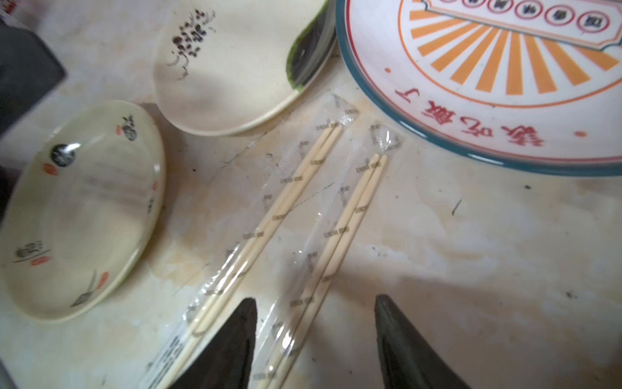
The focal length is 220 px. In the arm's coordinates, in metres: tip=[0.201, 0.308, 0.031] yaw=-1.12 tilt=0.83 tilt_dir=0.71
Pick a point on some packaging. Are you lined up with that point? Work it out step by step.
Packaging: pixel (275, 280)
Going straight down, the gripper lands at: (326, 307)
Error right in the image ~ -0.031 m
Error up in the image ~ 0.013 m
Image right, in the arm's axes = (cos(yaw), sin(yaw)) = (cos(-1.12), sin(-1.12)) = (0.436, -0.900)
Image up, in the arm's axes = (-sin(yaw), cos(yaw)) = (0.900, 0.436)
Move = error right * image right + error up * image up = -0.031 * (0.436, -0.900) + 0.013 * (0.900, 0.436) = (-0.002, 0.034) m
Target = tip + move = (0.201, 0.308) + (-0.002, 0.034) = (0.199, 0.342) m
Distance to move = sqrt((-0.002)**2 + 0.034**2) = 0.034 m
Lined up (within 0.02 m)? 0.034 >= 0.02, so no
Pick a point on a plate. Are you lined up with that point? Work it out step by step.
Plate: pixel (85, 204)
Going straight down, the gripper lands at: (326, 307)
Error right in the image ~ -0.196 m
Error up in the image ~ 0.064 m
Image right, in the arm's axes = (cos(yaw), sin(yaw)) = (cos(-1.12), sin(-1.12)) = (0.436, -0.900)
Image up, in the arm's axes = (-sin(yaw), cos(yaw)) = (0.900, 0.436)
Move = error right * image right + error up * image up = -0.196 * (0.436, -0.900) + 0.064 * (0.900, 0.436) = (-0.028, 0.204) m
Target = tip + move = (0.201, 0.308) + (-0.028, 0.204) = (0.173, 0.512) m
Distance to move = sqrt((-0.028)**2 + 0.204**2) = 0.206 m
Lined up (within 0.02 m)? 0.206 >= 0.02, so no
